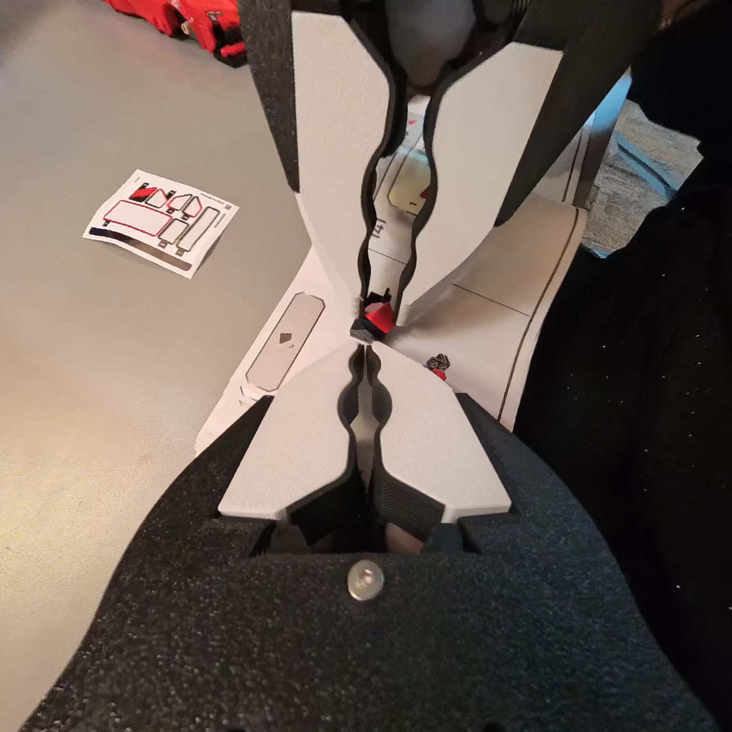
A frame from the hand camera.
Is the sticker sheet at <158, 222> nearer the camera than the red lego model at <190, 19>, or is it the reverse? Tell me briefly. -> The sticker sheet is closer.
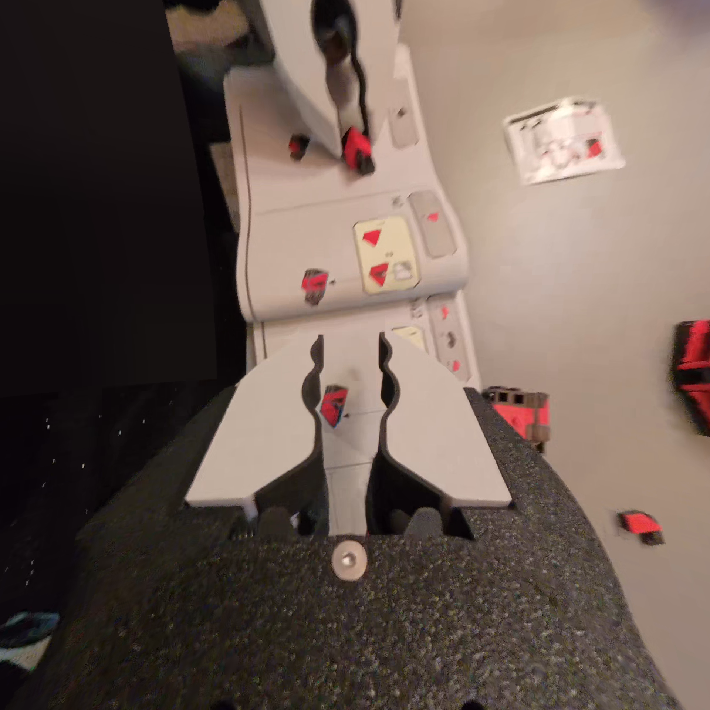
Is the spot at pixel <605, 503> nearer the camera than the spot at pixel <633, 5>, or is it the reverse? Tell me briefly. -> The spot at pixel <605, 503> is closer.
